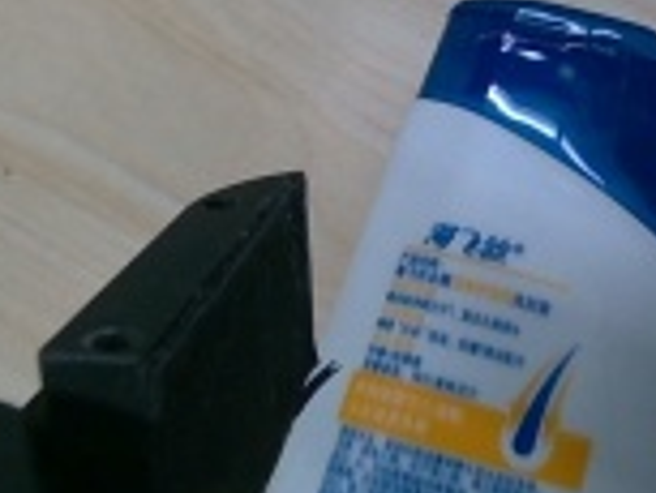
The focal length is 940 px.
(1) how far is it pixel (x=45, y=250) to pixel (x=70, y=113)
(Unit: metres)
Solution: Roughly 0.029 metres in a straight line.
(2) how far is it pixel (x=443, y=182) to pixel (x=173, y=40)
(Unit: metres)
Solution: Roughly 0.089 metres in a straight line.
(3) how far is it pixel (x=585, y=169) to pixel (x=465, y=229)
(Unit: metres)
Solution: Roughly 0.020 metres in a straight line.
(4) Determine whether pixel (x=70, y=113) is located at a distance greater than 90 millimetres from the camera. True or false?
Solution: True.
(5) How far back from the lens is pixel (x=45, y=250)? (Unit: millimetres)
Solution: About 199 millimetres.
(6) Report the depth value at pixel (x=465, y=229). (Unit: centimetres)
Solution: I'd estimate 13.5 centimetres.
